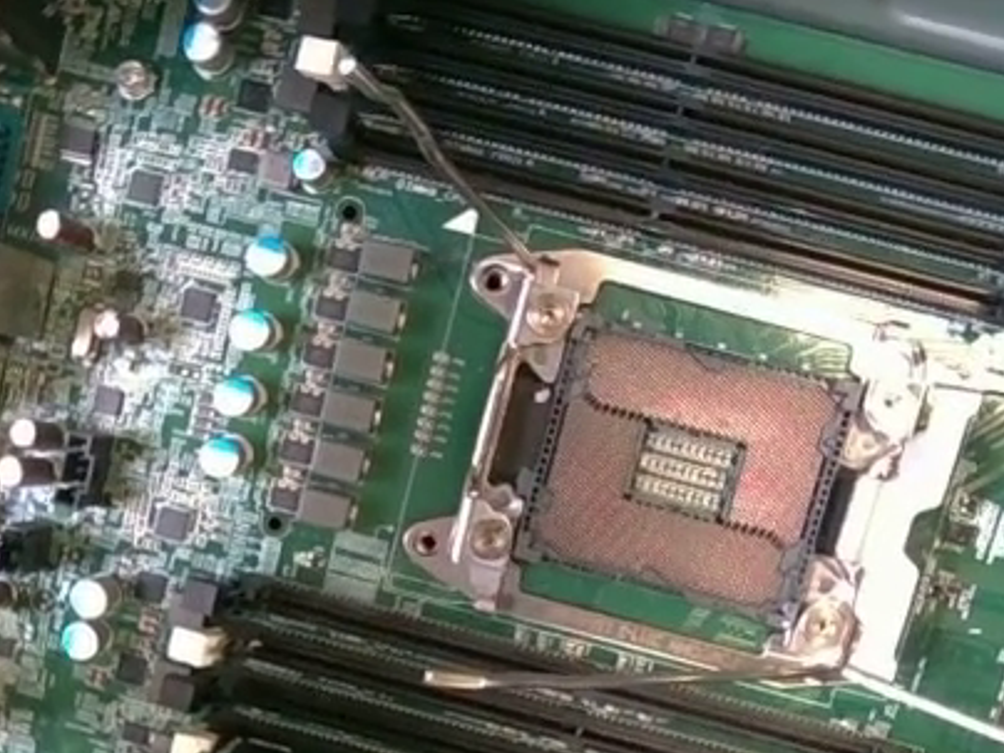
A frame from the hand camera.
Query: How much is the width of the empty processor socket at <684, 465>? [millimeters] A rough figure will do.
Result: 57
Query: Give me the depth of the empty processor socket at <684, 465>. [millimeters] A rough figure will do.
Result: 202
